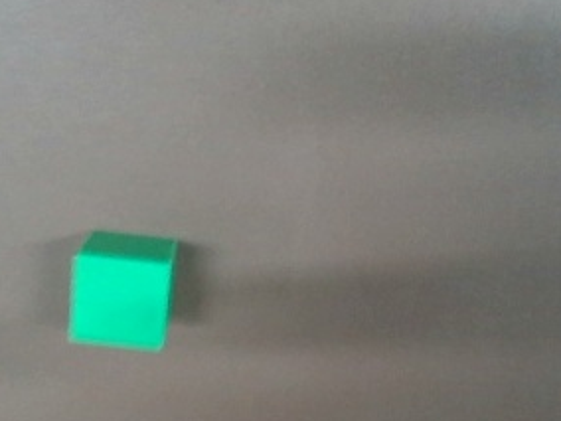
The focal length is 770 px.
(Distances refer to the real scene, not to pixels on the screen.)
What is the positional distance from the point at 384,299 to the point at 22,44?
179 mm

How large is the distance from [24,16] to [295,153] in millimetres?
117

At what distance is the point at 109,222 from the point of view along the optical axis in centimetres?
31.4

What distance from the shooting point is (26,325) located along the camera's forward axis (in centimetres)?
32.3

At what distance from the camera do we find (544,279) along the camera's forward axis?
32.6cm

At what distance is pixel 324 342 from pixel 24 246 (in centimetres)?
13.4

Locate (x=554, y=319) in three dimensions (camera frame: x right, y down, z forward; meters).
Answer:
(0.116, 0.047, 0.330)

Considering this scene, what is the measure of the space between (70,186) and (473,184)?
16.3 cm

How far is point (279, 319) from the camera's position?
1.073 feet

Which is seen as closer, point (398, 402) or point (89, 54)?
point (89, 54)

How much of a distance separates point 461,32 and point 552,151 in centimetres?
6.0

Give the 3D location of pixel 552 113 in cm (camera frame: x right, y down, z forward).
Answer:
(10.5, -3.7, 31.0)

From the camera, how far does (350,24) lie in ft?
0.98

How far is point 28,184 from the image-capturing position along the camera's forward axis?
30.9 centimetres

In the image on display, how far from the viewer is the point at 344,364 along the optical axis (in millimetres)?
333

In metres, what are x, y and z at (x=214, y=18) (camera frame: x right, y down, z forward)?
(-0.026, -0.072, 0.297)

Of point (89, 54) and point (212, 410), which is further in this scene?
point (212, 410)

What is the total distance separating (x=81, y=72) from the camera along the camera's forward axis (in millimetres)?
300

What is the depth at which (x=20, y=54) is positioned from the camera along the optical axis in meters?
0.30

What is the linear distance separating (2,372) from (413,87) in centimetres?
21.2
